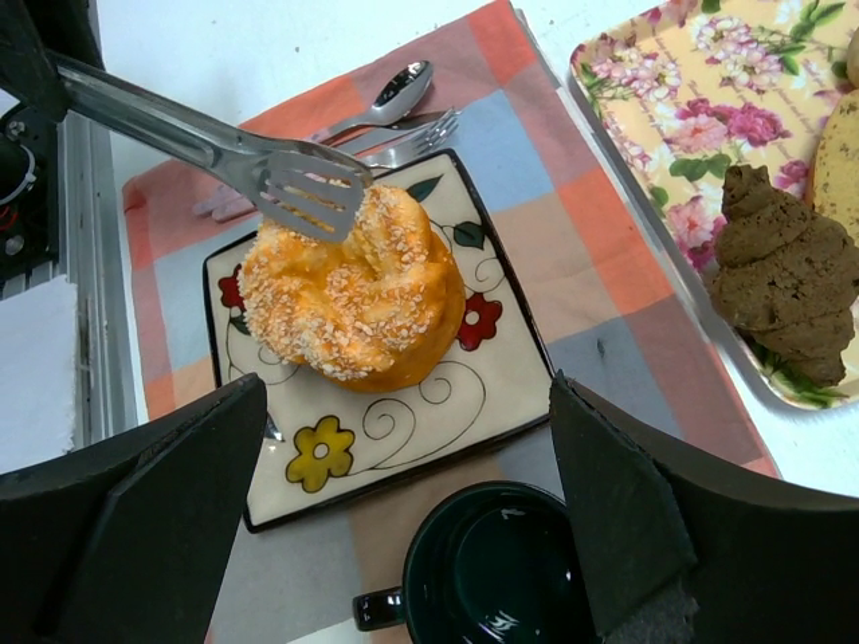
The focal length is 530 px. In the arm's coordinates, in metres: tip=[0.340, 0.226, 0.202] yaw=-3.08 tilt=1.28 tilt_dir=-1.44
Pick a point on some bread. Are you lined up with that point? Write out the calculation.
Bread: pixel (357, 289)
Where the gripper would land, going straight down: (488, 469)
Gap right in the picture ≈ -0.060 m
Gap up in the picture ≈ 0.090 m
Picture right, in the arm's axes = (cos(yaw), sin(yaw)) = (cos(-3.08), sin(-3.08)) = (-0.998, -0.062)
Picture up, in the arm's axes = (-sin(yaw), cos(yaw)) = (0.062, -0.998)
Move = gap right × picture right + gap up × picture up = -0.060 × (-0.998, -0.062) + 0.090 × (0.062, -0.998) = (0.065, -0.086) m
Target = tip + move = (0.340, 0.226) + (0.065, -0.086) = (0.405, 0.140) m
Length of the move = √(0.065² + (-0.086)²) = 0.108 m
Lined up (within 0.02 m)? 0.108 ≥ 0.02, so no
